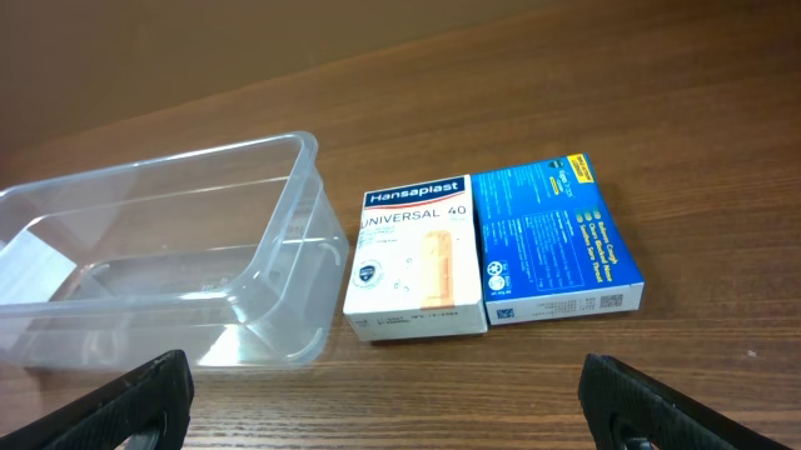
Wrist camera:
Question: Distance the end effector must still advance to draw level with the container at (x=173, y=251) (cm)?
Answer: ~26.4 cm

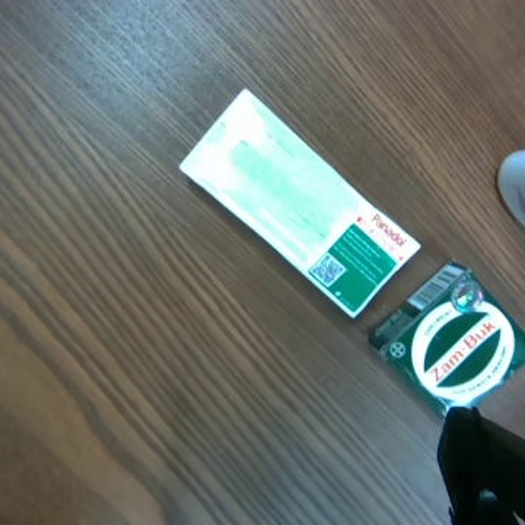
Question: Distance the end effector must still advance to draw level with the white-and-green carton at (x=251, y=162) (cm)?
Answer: ~16.1 cm

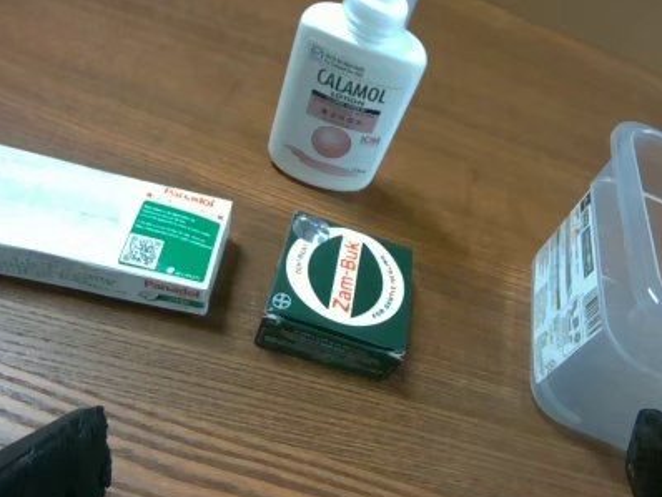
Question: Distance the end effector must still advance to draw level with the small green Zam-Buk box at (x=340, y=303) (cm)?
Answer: ~12.7 cm

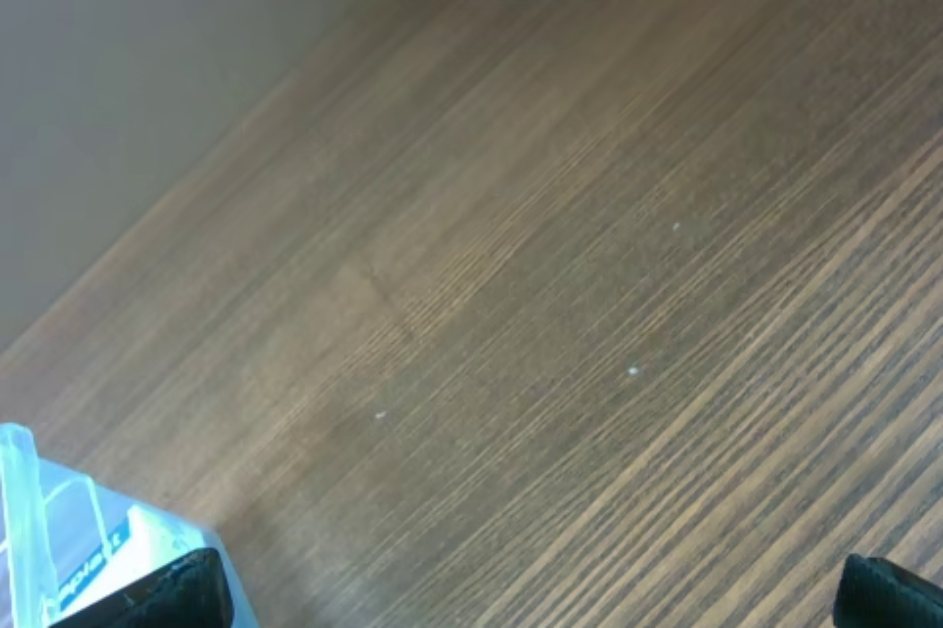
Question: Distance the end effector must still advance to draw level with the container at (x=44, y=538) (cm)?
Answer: ~8.0 cm

